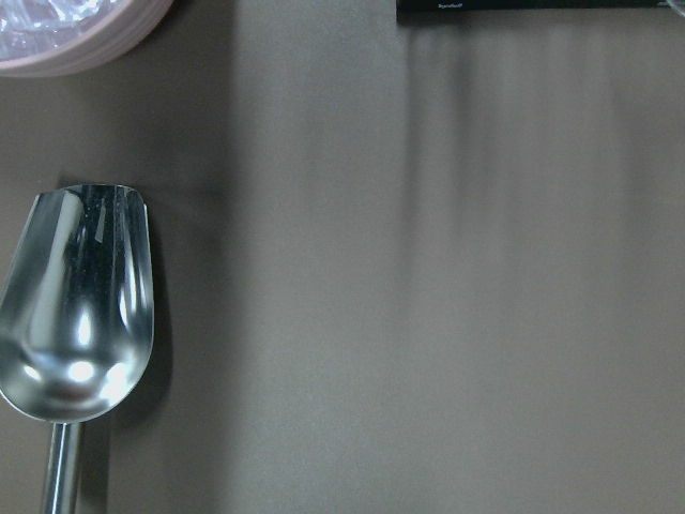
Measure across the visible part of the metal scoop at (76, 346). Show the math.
Physical size ≈ 17.9 cm
Edges: (76, 185), (76, 477)
Apparent size = 477 - 185 = 292 px
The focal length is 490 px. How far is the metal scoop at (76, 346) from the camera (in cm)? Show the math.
Distance from the camera = focal length * physical size / apparent size = 490 * 17.9 / 292 = 30.0 cm
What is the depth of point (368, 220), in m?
0.334
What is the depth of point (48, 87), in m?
0.326
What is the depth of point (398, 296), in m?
0.337
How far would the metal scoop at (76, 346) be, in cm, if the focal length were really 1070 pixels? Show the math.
Distance from the camera = focal length * physical size / apparent size = 1070 * 17.9 / 292 = 65.6 cm
